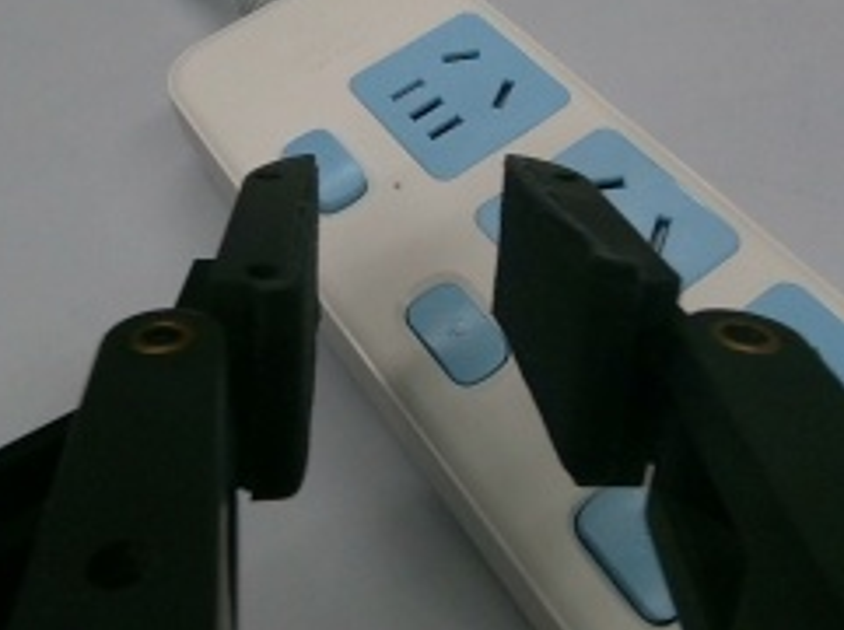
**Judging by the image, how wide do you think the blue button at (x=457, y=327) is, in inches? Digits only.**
0.4

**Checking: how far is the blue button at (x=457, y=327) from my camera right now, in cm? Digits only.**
12.7

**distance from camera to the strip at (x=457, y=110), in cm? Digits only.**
15.2

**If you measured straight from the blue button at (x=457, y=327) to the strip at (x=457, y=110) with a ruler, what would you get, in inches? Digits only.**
1.8

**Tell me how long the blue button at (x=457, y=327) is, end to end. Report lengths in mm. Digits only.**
18

